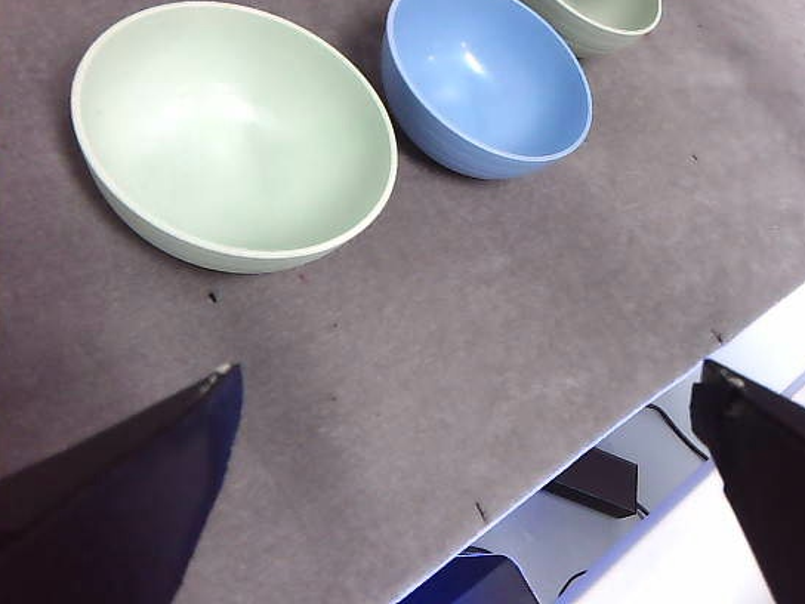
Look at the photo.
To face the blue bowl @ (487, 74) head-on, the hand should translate 0.4 inches to the right and 0.9 inches up.
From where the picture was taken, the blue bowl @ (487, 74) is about 18.2 inches away.
